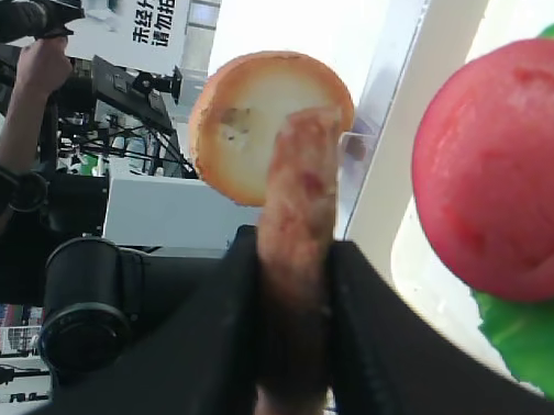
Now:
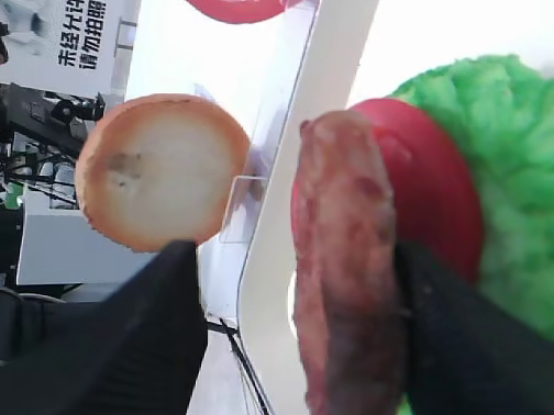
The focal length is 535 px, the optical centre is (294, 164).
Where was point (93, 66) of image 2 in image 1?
[165, 43]
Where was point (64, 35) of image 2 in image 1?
[138, 13]
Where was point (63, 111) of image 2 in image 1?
[143, 83]
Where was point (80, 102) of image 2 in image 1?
[158, 76]
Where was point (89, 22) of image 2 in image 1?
[162, 0]
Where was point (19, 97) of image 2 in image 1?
[103, 69]
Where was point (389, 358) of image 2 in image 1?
moved
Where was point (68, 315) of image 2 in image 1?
[164, 268]
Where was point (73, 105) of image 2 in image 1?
[152, 78]
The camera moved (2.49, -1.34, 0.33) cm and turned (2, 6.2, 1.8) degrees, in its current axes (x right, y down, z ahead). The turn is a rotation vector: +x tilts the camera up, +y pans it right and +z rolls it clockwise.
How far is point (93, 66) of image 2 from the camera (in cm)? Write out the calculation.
In image 1: (165, 43)
Lens distortion: small
Corrected for the turn = (165, 43) rotated by (-2, -6.2, -1.8) degrees = (99, 64)
Parallax in x = 99 - 93 = 6 px, too small to triangulate
Estimated depth ≈ 287.5 cm
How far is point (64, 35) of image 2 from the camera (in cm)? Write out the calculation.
In image 1: (138, 13)
Lens distortion: small
Corrected for the turn = (138, 13) rotated by (-2, -6.2, -1.8) degrees = (70, 34)
Parallax in x = 70 - 64 = 6 px, too small to triangulate
Estimated depth ≈ 278.5 cm
